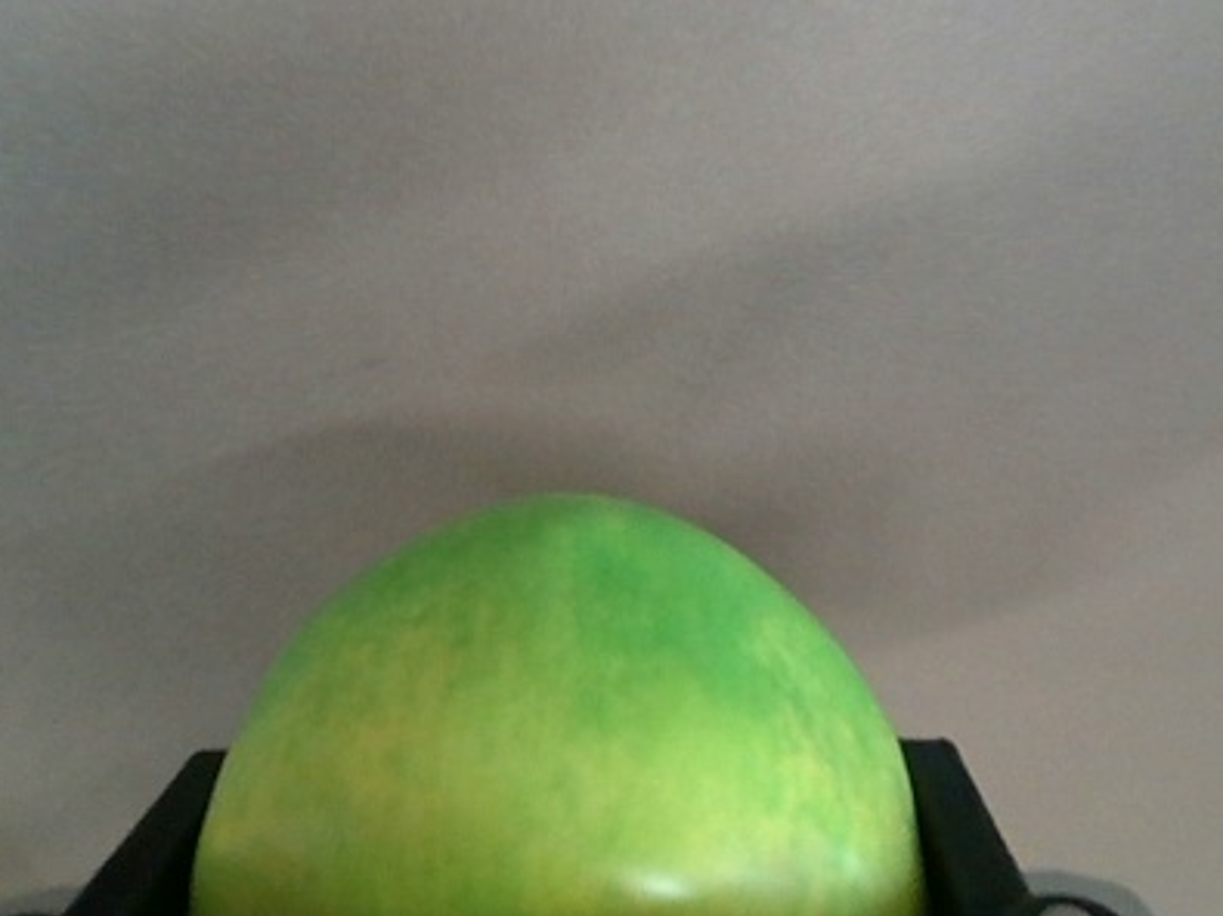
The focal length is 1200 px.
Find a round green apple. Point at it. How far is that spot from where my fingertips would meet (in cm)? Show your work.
Where the fingertips would meet: pixel (575, 775), depth ~ 16.4 cm
Round green apple: pixel (561, 796), depth ~ 11.0 cm
Forward = object depth - fingertip depth = 11.0 - 16.4 = -5.4 cm
Right of the fingertips ~ 0.2 cm
Down from the fingertips ~ -1.8 cm
Straight-line distance = sqrt(forward**2 + right**2 + down**2) = sqrt((-5.4)**2 + 0.2**2 + (-1.8)**2) = 5.7 cm
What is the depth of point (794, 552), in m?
0.221
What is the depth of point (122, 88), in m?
0.178
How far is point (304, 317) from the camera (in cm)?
19.4
